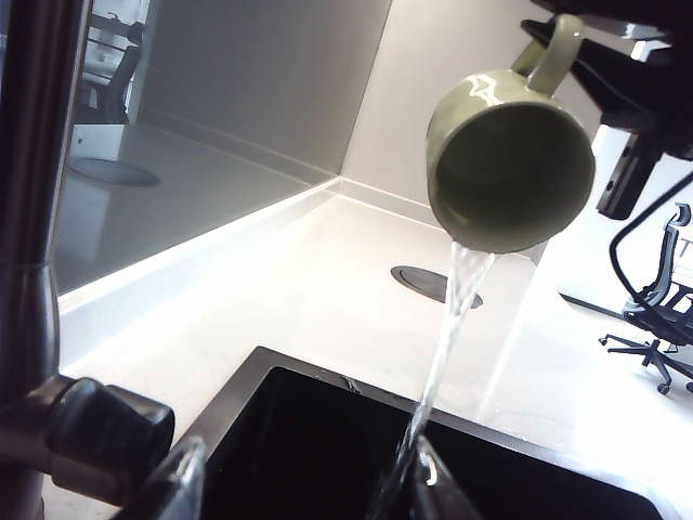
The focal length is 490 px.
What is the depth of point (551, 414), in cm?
53.6
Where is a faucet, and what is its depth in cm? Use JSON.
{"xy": [90, 433], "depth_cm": 16.3}
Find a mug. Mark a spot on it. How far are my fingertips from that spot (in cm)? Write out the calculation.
Where the fingertips would meet: at (307, 458), depth ≈ 9.5 cm
Mug: at (509, 156), depth ≈ 30.0 cm
Forward = object depth - fingertip depth = 30.0 - 9.5 = 20.5 cm
Right of the fingertips ≈ 10.3 cm
Down from the fingertips ≈ -10.2 cm
Straight-line distance = √(forward² + right² + down²) = √(20.5² + 10.3² + (-10.2)²) = 25.1 cm
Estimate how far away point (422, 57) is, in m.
1.24
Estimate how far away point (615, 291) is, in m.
3.77
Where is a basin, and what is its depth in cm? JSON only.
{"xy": [301, 438], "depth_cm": 45.2}
